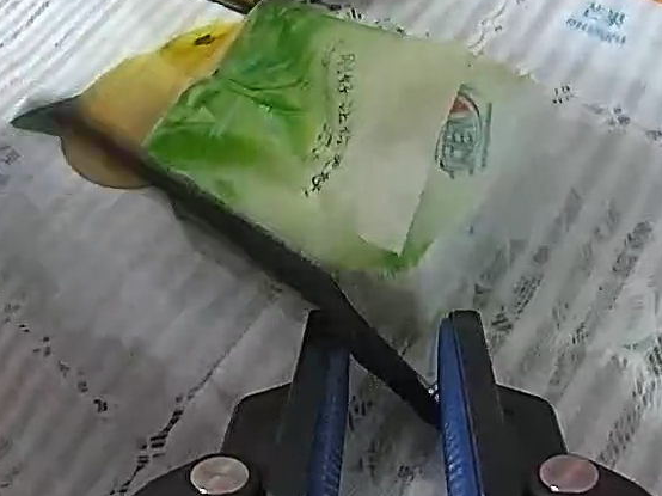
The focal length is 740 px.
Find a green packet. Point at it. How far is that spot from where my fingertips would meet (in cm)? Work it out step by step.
Where the fingertips would meet: at (399, 349), depth ≈ 12.9 cm
Green packet: at (361, 145), depth ≈ 14.4 cm
Ahead = object depth - fingertip depth = 14.4 - 12.9 = 1.5 cm
Right of the fingertips ≈ -0.7 cm
Down from the fingertips ≈ -3.7 cm
Straight-line distance = sqrt(ahead^2 + right^2 + down^2) = sqrt(1.5^2 + (-0.7)^2 + (-3.7)^2) = 4.1 cm
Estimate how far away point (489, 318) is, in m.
0.144
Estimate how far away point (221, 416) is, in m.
0.139
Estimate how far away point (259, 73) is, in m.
0.163
